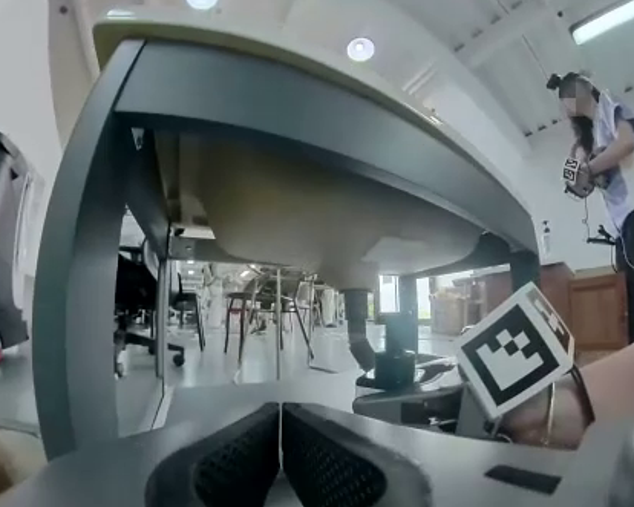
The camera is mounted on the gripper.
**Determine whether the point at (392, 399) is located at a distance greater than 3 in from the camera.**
yes

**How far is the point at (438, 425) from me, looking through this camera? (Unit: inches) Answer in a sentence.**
Along the camera's viewing axis, the point at (438, 425) is 6.2 in out.

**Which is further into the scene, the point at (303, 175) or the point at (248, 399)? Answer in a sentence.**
In this photo, of the point at (303, 175) and the point at (248, 399), the more distant one is the point at (248, 399).

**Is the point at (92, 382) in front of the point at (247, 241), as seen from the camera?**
yes

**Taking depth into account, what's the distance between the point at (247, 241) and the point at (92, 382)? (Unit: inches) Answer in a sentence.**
In the real scene, the point at (247, 241) and the point at (92, 382) are separated by 9.0 in, point to point.

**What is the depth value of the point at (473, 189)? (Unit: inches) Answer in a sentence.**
The estimated depth of the point at (473, 189) from the camera is 10.1 in.

